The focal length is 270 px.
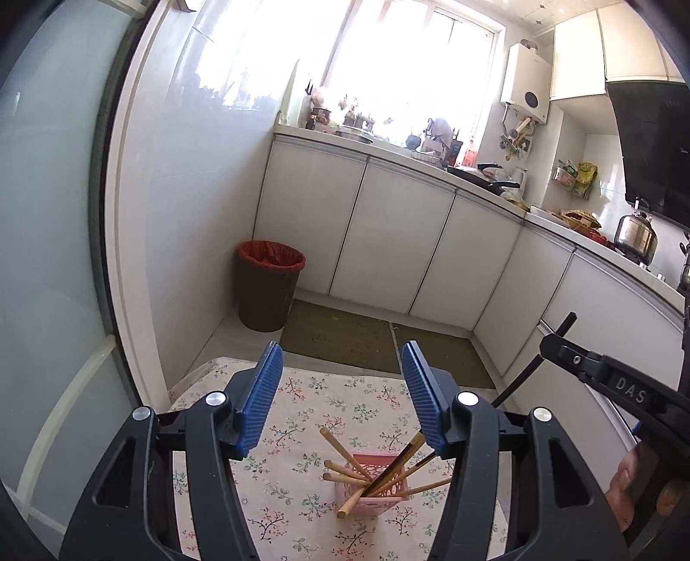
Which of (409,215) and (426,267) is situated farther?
(426,267)

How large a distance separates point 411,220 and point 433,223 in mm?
100

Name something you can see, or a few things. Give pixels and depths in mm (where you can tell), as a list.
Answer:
- gold band (395, 468)
- pink basket (373, 492): 271 mm
- floral cloth (302, 432): 406 mm
- red liner (271, 254): 1077 mm

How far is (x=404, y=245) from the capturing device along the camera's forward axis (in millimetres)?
1137

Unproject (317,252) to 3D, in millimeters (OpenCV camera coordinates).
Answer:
(-124, -131, 1157)

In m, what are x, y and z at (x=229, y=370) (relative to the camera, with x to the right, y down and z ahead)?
(-0.233, 0.176, 0.477)

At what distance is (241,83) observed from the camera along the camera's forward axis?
1.688ft

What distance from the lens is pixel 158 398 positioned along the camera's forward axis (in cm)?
33.9

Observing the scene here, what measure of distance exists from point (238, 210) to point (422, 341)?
3.322 ft

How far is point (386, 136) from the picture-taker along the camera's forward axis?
57.84 inches

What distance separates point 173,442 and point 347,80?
186.7 cm

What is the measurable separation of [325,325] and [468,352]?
2.497 ft

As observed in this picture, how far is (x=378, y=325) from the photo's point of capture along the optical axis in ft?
4.213

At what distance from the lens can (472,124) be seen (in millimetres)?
1427

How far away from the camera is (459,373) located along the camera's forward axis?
1092mm

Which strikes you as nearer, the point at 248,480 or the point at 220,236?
the point at 248,480

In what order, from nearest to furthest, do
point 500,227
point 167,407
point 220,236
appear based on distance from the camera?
point 167,407 < point 220,236 < point 500,227

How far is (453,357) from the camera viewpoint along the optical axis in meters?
1.198
